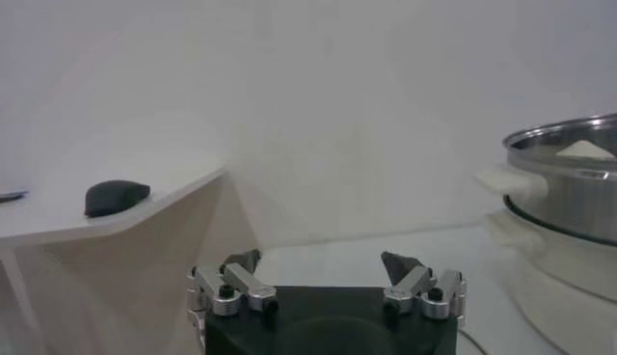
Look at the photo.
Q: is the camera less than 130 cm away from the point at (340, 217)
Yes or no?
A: yes
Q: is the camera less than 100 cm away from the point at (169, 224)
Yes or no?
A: yes
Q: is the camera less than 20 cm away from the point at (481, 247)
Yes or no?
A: no
